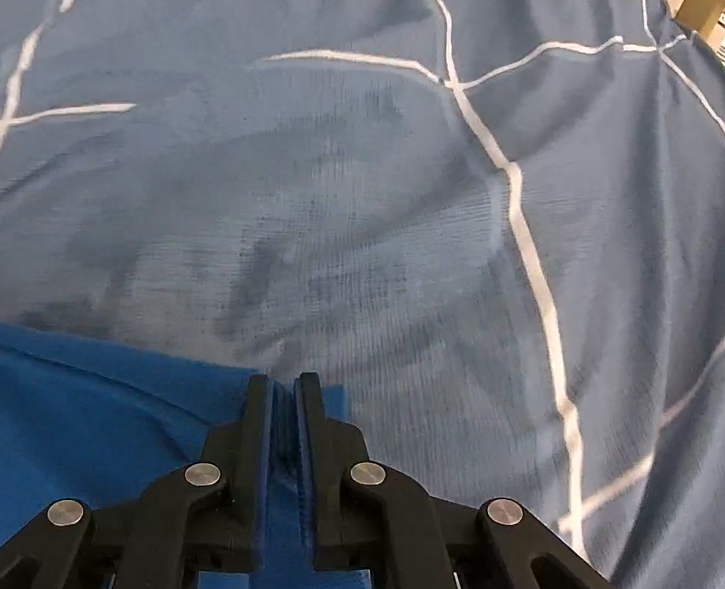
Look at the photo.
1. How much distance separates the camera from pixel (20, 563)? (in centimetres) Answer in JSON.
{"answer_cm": 4.2}
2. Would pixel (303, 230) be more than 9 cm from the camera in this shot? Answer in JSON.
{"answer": true}
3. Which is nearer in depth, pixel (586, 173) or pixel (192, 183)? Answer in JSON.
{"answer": "pixel (192, 183)"}
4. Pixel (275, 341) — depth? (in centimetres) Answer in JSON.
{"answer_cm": 19.1}
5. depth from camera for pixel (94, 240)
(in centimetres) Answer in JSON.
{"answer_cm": 19.3}
